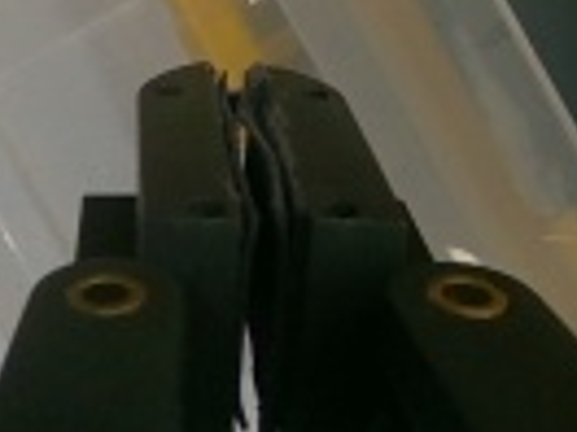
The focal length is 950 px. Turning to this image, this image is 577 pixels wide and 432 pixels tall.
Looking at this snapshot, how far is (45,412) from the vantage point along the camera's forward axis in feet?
0.205

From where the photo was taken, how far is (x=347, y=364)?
86 mm

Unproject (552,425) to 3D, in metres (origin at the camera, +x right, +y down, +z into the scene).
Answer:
(0.017, 0.013, 0.065)

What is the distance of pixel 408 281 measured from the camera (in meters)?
0.080

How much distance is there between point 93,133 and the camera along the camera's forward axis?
0.306m

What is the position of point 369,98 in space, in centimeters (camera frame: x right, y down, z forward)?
(1.7, -2.7, 21.4)

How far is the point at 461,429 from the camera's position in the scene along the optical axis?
0.215 feet

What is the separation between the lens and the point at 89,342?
0.228 feet

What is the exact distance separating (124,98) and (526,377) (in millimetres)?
254

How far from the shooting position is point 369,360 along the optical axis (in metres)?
0.086

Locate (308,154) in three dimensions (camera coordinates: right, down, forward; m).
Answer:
(0.002, -0.006, 0.094)

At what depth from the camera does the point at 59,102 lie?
302mm

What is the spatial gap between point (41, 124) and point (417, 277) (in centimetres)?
24.0

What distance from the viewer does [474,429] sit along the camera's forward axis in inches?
2.53
